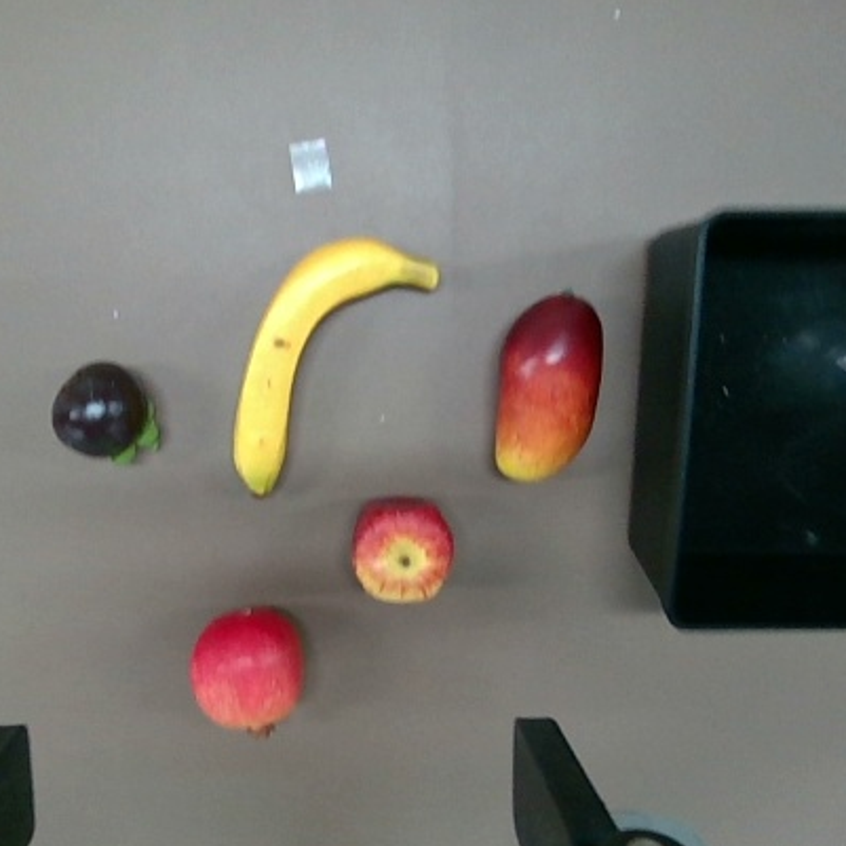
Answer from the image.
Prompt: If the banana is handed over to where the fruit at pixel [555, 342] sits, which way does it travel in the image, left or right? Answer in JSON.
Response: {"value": "right"}

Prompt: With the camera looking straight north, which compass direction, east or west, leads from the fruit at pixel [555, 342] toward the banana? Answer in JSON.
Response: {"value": "west"}

